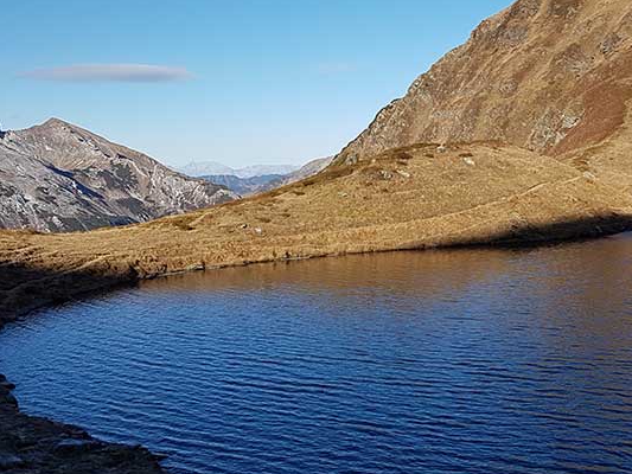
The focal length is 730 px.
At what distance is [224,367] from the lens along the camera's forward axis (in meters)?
36.9

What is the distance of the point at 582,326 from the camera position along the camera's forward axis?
39051mm

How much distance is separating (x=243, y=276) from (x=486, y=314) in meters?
31.6

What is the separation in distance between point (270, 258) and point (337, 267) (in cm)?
1035

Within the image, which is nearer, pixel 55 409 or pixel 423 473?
pixel 423 473

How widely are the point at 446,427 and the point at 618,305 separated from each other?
23.0m

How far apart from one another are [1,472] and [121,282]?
49642mm

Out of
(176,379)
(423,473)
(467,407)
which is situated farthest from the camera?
(176,379)

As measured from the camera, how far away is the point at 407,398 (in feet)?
95.7

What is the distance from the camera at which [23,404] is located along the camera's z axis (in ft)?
107

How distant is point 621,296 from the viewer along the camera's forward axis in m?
46.2

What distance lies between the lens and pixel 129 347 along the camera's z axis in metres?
43.0

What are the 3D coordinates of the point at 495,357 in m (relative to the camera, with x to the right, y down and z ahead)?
(8.42, 5.65, 34.04)

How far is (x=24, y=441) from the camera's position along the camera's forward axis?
25.6m

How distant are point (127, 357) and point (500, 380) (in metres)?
20.9

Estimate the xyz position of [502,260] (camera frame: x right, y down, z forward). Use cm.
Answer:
(1758, 219, 6810)

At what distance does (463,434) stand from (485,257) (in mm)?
47533

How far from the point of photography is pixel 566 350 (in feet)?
113

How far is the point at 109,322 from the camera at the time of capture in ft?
169

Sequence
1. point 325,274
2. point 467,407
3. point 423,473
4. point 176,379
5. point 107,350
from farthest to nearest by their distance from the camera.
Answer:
point 325,274 > point 107,350 > point 176,379 > point 467,407 > point 423,473

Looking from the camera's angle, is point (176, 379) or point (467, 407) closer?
point (467, 407)

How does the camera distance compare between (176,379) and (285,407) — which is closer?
(285,407)

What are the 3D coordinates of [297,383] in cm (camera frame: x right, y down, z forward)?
(-81, 654, 3298)
